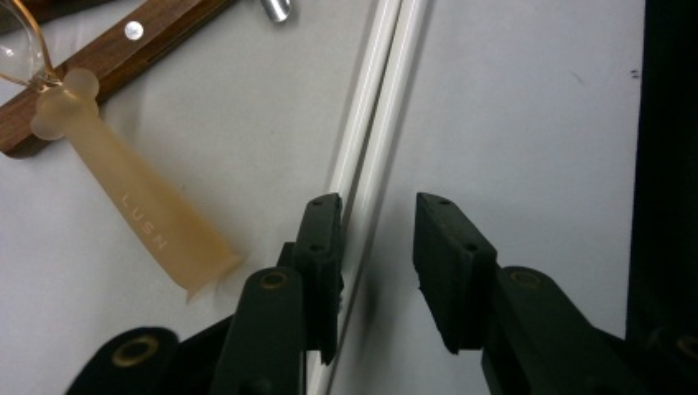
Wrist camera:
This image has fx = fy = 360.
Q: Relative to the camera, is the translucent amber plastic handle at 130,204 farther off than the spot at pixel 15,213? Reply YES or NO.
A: NO.
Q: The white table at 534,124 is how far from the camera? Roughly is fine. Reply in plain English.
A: 0.11 m.
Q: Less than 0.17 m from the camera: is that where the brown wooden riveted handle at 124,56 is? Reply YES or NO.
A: YES.
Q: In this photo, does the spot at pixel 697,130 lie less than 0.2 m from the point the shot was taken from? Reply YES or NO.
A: YES.
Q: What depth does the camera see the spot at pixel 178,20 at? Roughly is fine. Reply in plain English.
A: I'd estimate 0.12 m.
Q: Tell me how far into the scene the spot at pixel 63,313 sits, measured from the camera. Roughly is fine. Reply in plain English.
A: The camera is 0.12 m from the spot at pixel 63,313.
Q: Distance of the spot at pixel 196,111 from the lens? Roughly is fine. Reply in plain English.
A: Somewhere near 0.12 m.
